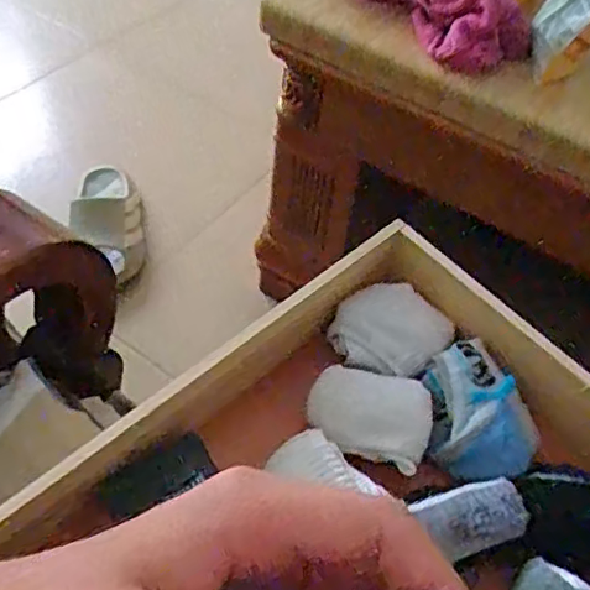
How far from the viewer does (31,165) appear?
161.0 cm

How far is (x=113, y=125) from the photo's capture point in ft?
5.567

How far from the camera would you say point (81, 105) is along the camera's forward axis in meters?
1.712

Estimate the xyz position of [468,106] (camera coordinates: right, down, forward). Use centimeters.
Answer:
(20.4, -22.1, 80.2)

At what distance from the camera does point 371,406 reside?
0.502 meters

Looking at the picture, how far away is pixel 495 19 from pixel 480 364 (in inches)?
17.68

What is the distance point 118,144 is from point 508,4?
3.790 feet

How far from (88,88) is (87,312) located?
4.153ft

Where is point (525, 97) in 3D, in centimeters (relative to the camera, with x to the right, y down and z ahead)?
(26.4, -22.7, 78.1)

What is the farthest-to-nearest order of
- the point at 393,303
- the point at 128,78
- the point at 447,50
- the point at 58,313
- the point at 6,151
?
the point at 128,78, the point at 6,151, the point at 447,50, the point at 58,313, the point at 393,303

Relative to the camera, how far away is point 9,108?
1.642 metres

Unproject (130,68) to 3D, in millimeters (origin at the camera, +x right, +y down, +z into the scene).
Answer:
(-438, -601, 1794)

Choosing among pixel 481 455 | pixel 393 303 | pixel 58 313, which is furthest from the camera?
pixel 58 313

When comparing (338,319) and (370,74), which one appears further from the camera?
(370,74)

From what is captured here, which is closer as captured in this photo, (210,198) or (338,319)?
(338,319)

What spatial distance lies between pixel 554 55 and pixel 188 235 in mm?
955

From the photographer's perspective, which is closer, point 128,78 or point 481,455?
point 481,455

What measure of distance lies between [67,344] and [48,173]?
108.1 centimetres

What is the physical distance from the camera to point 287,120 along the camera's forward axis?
1.025 metres

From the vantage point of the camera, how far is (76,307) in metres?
0.628

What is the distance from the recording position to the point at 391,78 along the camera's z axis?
0.831 m

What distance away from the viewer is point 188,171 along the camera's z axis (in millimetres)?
1657

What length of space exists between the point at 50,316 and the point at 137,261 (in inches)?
30.79
